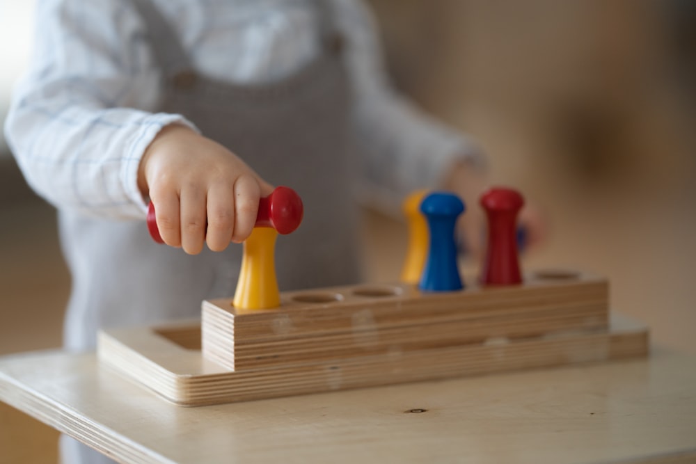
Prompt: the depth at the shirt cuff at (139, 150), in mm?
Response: 663mm

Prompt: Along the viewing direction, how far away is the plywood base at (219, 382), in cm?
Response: 62.8cm

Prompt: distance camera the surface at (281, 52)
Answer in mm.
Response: 854mm

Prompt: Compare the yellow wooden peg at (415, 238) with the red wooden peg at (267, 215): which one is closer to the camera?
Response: the red wooden peg

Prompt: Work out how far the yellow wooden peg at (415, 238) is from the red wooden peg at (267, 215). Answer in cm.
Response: 18.2cm

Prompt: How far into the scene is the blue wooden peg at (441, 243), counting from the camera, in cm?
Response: 69.9cm

